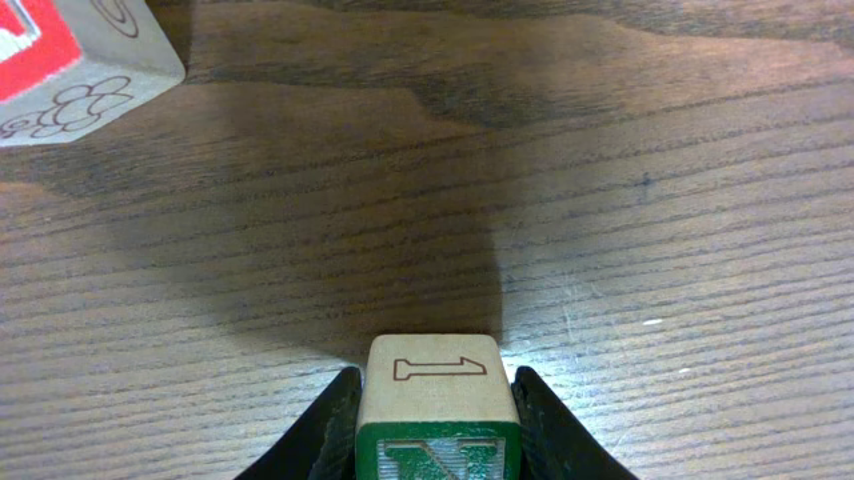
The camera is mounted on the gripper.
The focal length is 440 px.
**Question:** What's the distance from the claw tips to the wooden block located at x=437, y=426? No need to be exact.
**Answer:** about 0.02 meters

